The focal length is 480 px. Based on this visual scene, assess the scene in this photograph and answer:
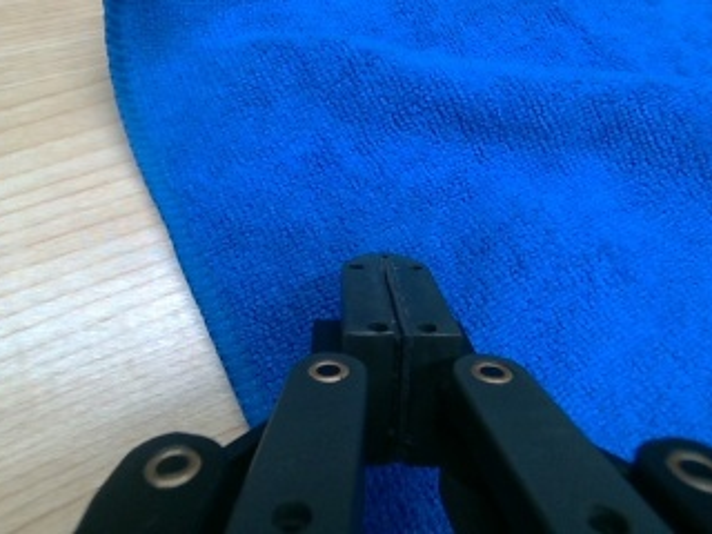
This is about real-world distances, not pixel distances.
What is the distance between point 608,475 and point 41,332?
118 millimetres

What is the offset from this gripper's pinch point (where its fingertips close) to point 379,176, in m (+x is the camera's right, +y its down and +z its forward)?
(0.002, -0.034, 0.029)

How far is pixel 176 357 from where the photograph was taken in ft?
0.374

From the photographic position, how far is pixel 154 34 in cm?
14.3

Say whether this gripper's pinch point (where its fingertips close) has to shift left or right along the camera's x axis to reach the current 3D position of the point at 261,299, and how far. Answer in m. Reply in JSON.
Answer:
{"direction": "left", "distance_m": 0.029}

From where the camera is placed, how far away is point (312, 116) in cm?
14.3

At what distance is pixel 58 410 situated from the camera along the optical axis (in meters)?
0.105

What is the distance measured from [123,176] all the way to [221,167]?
2.8cm

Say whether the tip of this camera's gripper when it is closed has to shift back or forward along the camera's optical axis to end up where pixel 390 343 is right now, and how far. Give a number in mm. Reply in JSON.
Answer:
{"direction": "back", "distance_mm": 38}

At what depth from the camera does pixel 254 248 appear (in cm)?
12.8

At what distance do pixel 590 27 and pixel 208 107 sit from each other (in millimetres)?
137

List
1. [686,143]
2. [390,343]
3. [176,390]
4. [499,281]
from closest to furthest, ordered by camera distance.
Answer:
[390,343] < [176,390] < [499,281] < [686,143]

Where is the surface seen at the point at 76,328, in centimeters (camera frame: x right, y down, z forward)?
(-6.8, 1.5, 11.3)

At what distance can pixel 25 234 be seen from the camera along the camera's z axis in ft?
0.397

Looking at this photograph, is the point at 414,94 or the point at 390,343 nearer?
the point at 390,343

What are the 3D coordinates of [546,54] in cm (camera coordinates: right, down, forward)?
(6.5, -7.3, 16.9)

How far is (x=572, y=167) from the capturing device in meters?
0.152

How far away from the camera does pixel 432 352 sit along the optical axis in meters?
0.076

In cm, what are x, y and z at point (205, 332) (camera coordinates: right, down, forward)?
(-3.7, 1.6, 11.8)

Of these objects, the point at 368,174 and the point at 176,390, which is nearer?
the point at 176,390

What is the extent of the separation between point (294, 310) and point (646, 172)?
121 mm

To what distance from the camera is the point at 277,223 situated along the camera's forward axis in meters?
0.131

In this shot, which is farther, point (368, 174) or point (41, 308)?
point (368, 174)

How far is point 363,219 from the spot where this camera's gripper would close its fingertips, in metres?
0.027

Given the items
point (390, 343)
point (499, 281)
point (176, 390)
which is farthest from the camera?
point (499, 281)

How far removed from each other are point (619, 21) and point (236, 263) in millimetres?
164

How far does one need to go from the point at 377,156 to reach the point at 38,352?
10.3 cm
